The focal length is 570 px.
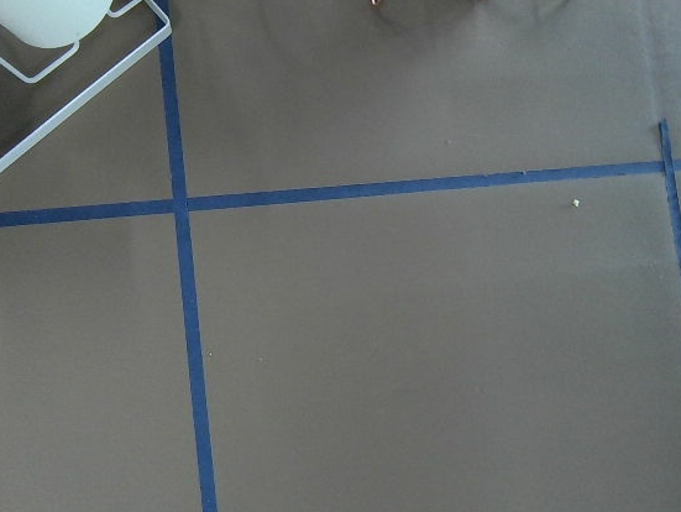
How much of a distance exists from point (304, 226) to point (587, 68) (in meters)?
0.275

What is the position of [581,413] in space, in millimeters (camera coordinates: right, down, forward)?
(191, 125, 457)

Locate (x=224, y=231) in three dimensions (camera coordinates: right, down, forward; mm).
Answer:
(-84, -17, 416)

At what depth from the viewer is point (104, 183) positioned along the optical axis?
1.324 ft

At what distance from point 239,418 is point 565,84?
371mm

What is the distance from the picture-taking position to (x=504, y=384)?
0.447 m

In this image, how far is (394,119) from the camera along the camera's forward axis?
446 mm

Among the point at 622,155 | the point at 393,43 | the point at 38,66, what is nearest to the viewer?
the point at 38,66

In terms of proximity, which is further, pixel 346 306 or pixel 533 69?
pixel 533 69

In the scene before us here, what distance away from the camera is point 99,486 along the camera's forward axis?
389 mm

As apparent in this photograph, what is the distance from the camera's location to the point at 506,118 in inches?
18.24

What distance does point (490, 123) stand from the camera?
1.511 ft

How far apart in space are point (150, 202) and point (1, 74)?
133mm

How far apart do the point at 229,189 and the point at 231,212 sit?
16 millimetres

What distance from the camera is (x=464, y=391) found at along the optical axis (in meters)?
0.440

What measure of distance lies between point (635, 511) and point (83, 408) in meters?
0.427

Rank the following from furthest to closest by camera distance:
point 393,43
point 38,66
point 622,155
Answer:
point 622,155
point 393,43
point 38,66

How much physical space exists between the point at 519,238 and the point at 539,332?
0.076 metres

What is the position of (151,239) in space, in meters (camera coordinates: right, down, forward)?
(-0.134, -0.012, 0.407)

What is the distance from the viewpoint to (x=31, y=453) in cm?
38.3

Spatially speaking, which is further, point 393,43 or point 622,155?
point 622,155

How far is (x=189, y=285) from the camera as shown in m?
0.409

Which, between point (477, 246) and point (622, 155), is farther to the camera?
point (622, 155)
